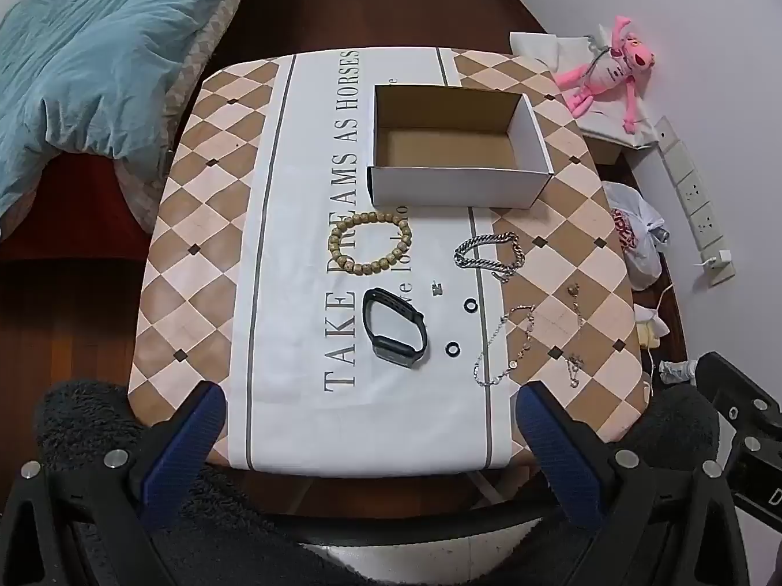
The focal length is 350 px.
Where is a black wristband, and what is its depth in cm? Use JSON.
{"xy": [393, 350], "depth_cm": 29.4}
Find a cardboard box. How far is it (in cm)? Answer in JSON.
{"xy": [447, 144], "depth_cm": 39.2}
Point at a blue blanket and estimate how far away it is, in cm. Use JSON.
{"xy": [117, 51], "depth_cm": 33.5}
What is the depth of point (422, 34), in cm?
113.9
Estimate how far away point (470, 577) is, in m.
0.250
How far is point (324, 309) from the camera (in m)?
0.336
